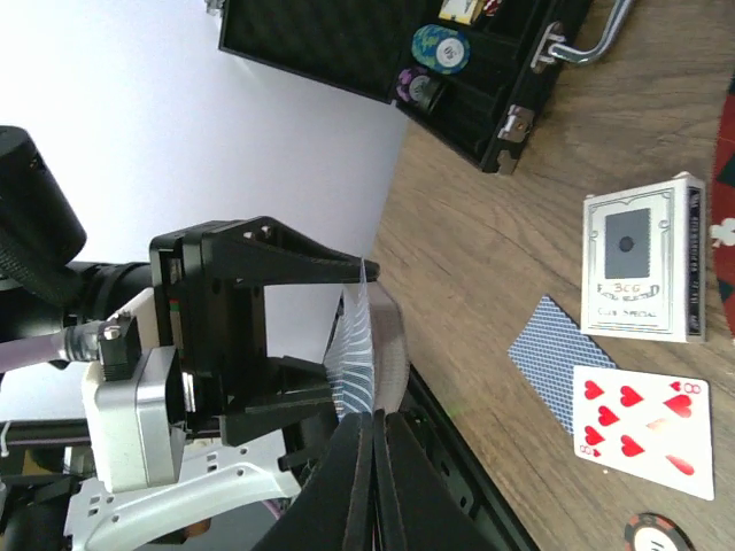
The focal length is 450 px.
Locate the open black hinged case with one point. (380, 45)
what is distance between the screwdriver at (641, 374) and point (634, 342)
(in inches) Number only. No screwdriver in this image.
Checking: how far is the white card box from my camera right now? (in inches) Number only. 10.0
